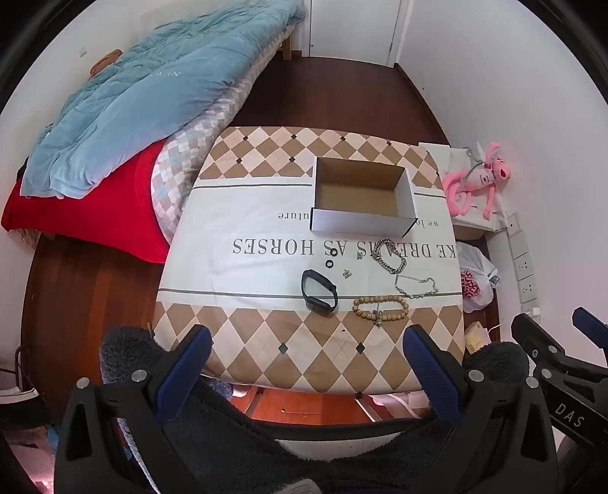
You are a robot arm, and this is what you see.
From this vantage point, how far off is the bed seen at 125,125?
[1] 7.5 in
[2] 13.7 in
2
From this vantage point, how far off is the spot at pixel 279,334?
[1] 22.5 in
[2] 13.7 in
2
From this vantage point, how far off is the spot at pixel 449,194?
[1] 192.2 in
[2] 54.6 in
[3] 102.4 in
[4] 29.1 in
4
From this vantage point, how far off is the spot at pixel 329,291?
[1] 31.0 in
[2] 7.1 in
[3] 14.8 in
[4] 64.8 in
3
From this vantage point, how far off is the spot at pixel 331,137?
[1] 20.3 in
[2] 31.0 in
1
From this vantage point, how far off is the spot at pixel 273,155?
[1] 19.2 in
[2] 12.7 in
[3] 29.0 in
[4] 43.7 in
1
